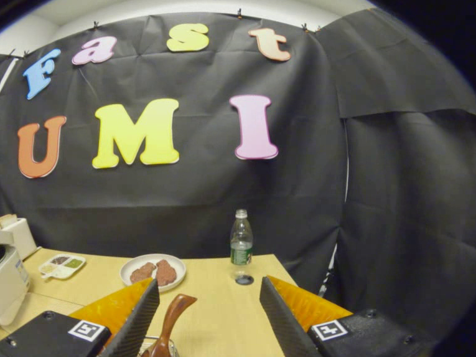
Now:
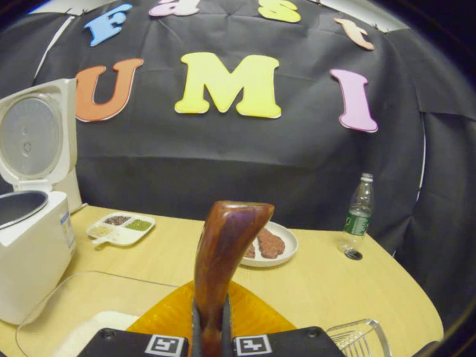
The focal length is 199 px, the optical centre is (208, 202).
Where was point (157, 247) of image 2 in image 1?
[84, 279]
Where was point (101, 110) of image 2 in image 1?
[40, 167]
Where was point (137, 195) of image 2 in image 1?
[76, 237]
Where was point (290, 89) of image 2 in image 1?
[189, 129]
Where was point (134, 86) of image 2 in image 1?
[61, 144]
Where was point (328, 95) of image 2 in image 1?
[226, 128]
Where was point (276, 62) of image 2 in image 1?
[176, 103]
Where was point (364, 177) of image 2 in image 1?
[239, 213]
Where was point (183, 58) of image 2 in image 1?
[96, 113]
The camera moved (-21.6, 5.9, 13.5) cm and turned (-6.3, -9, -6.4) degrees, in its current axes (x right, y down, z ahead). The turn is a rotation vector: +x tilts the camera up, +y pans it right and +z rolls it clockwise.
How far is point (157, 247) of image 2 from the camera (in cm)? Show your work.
Match in image 1: (84, 279)
Lens distortion: too large to triangulate
Depth ≈ 42.1 cm
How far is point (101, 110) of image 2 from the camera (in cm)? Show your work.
Match in image 1: (40, 167)
Lens distortion: too large to triangulate
Depth ≈ 58.5 cm
